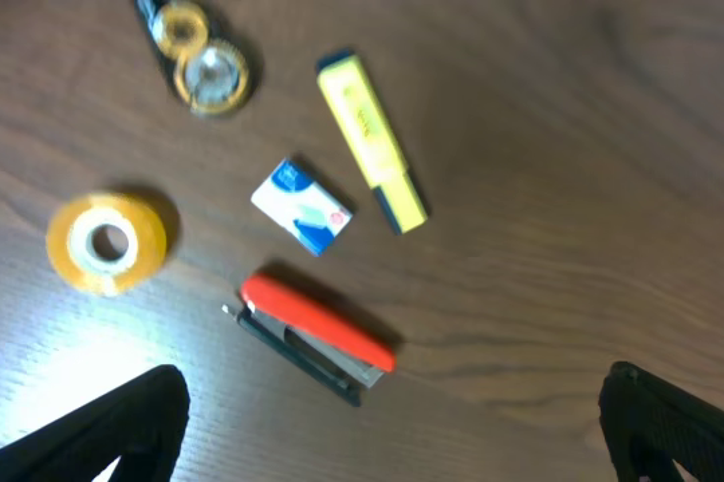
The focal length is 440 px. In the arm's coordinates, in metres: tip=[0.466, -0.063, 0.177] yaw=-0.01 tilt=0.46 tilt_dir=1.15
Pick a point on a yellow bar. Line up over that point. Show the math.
Yellow bar: at (342, 79)
Spot straight below the gripper: (333, 291)
Gap right in the picture ~ 0.004 m
Gap up in the picture ~ 0.128 m
Picture right, in the arm's axes = (cos(yaw), sin(yaw)) = (cos(-0.01), sin(-0.01)) = (1.000, -0.010)
Picture up, in the arm's axes = (-sin(yaw), cos(yaw)) = (0.010, 1.000)
Move = gap right * picture right + gap up * picture up = 0.004 * (1.000, -0.010) + 0.128 * (0.010, 1.000) = (0.005, 0.128) m
Goal = tip + move = (0.466, -0.063) + (0.005, 0.128) = (0.471, 0.065) m
Distance to move = sqrt(0.005**2 + 0.128**2) = 0.128 m
Lined up already (within 0.02 m)? 0.128 >= 0.02, so no
